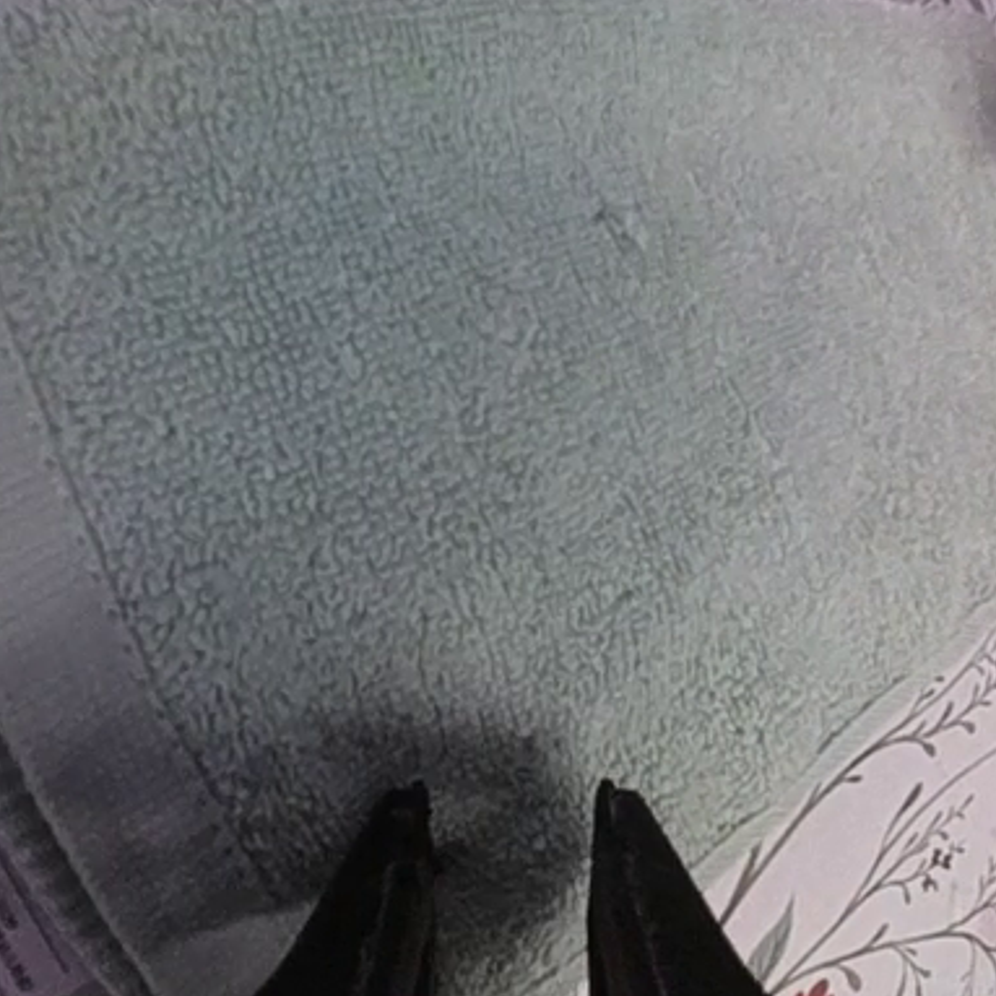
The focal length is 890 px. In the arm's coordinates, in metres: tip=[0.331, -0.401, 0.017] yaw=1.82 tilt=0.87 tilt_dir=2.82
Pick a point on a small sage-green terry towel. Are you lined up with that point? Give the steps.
Small sage-green terry towel: at (503, 378)
Where the gripper would land if lowered vertically: (481, 814)
Error right in the picture ≈ 0.003 m
Error up in the picture ≈ 0.055 m
Picture right, in the arm's axes = (cos(yaw), sin(yaw)) = (cos(1.82), sin(1.82)) = (-0.247, 0.969)
Picture up, in the arm's axes = (-sin(yaw), cos(yaw)) = (-0.969, -0.247)
Move = error right × picture right + error up × picture up = 0.003 × (-0.247, 0.969) + 0.055 × (-0.969, -0.247) = (-0.054, -0.011) m
New position = tip + move = (0.331, -0.401) + (-0.054, -0.011) = (0.277, -0.412) m
Length of the move = √((-0.054)² + (-0.011)²) = 0.055 m
Lined up (within 0.02 m)? 0.055 ≥ 0.02, so no
